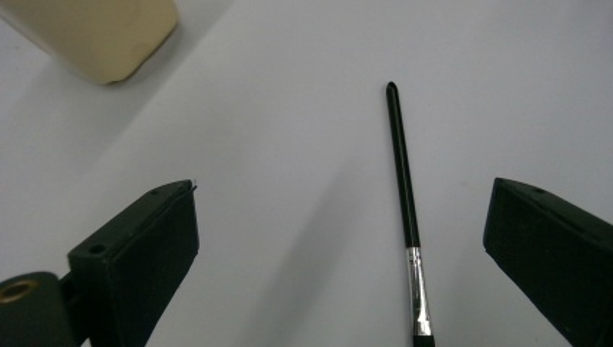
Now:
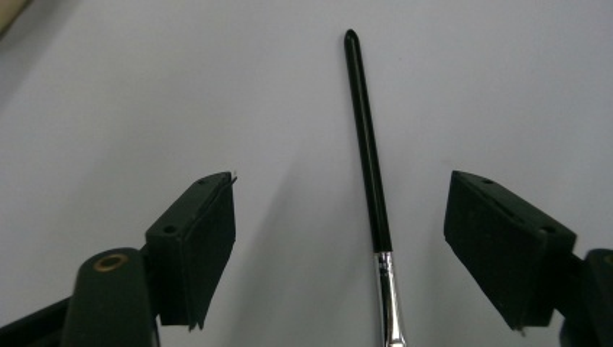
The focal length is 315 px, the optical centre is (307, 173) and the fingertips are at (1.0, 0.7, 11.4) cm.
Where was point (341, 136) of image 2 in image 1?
[381, 160]
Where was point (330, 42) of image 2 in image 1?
[375, 90]
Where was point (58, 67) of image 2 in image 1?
[169, 98]
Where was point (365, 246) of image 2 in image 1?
[397, 244]
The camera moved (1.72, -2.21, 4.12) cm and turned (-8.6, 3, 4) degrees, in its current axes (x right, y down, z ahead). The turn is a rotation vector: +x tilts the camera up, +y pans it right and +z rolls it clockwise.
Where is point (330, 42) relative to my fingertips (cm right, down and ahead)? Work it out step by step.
Same point in image 1: (375, 90)
Lens distortion: small
Corrected for the turn = (375, 90) rotated by (8.6, -3, -4) degrees = (353, 34)
Parallax in x = 353 - 330 = 23 px
Pixels from centre = 353 - 307 = 46 px
Depth = (focal length * move right - pixels from centre * move ahead) / parallax = (315 * 1.72 - 46 * 4.12) / 23 = (541.8 - 189.52) / 23 = 352.28 / 23 = 15.3 cm
Right of the camera = (x - centre x) * depth / focal length = (330 - 307) * 15.3 / 315 = 1.1 cm
Down from the camera = (y - centre y) * depth / focal length = (42 - 173) * 15.3 / 315 = -6.4 cm
From the fingertips = (right, down, depth) - fingertips = (1.1, -6.4, 15.3) - (1.0, 0.7, 11.4) = (0.1, -7.1, 3.9) cm
Is that point where the fingertips would close? no
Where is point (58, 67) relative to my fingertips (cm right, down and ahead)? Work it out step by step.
Same point in image 1: (169, 98)
Lens distortion: small
Corrected for the turn = (169, 98) rotated by (8.6, -3, -4) degrees = (135, 54)
Parallax in x = 135 - 58 = 77 px
Pixels from centre = 135 - 307 = -172 px
Depth = (focal length * move right - pixels from centre * move ahead) / parallax = (315 * 1.72 - (-172) * 4.12) / 77 = (541.8 - (-708.64)) / 77 = 1250.44 / 77 = 16.2 cm
Right of the camera = (x - centre x) * depth / focal length = (58 - 307) * 16.2 / 315 = -12.8 cm
Down from the camera = (y - centre y) * depth / focal length = (67 - 173) * 16.2 / 315 = -5.5 cm
From the fingertips = (right, down, depth) - fingertips = (-12.8, -5.5, 16.2) - (1.0, 0.7, 11.4) = (-13.8, -6.2, 4.8) cm
Is that point where the fingertips would close? no
